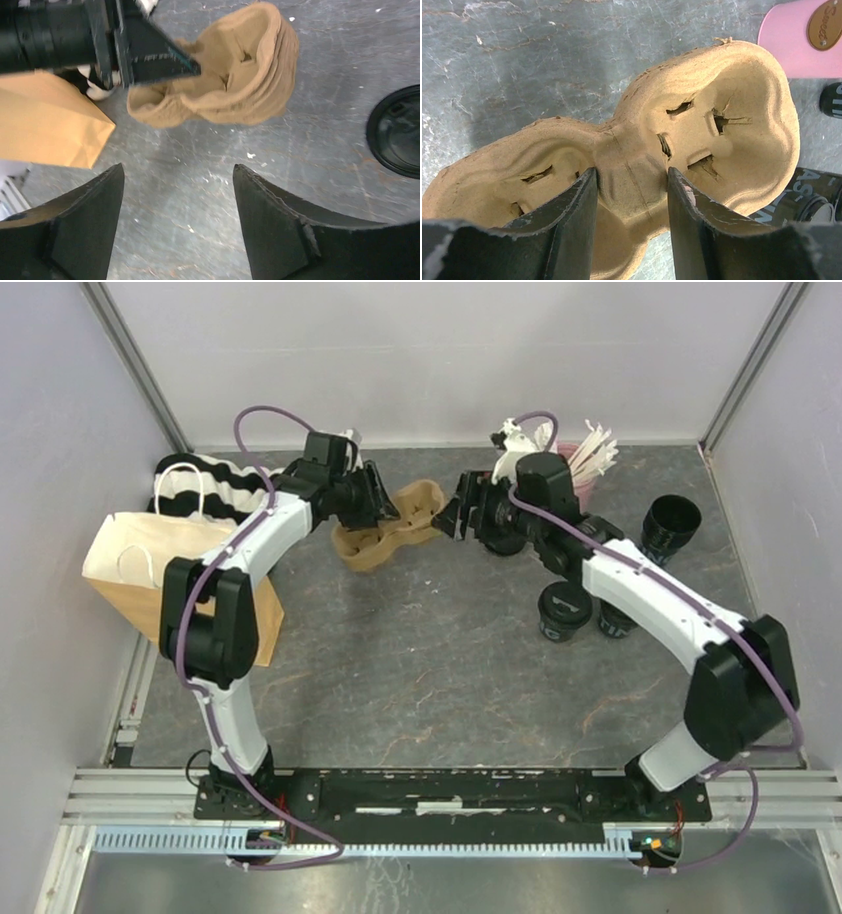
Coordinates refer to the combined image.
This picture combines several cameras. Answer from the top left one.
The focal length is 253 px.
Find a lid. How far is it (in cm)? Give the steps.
Location: (401, 131)
Edge pixels: (397, 90), (397, 173)
Apparent size = 173 - 90 = 83 px
Actual size ≈ 8.4 cm
Depth = focal length × actual size / apparent size = 253 × 8.4 / 83 = 25.6 cm
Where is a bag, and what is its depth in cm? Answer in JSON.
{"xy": [11, 122], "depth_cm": 35.9}
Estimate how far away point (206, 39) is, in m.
0.27
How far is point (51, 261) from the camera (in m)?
0.07
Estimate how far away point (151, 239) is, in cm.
41.7
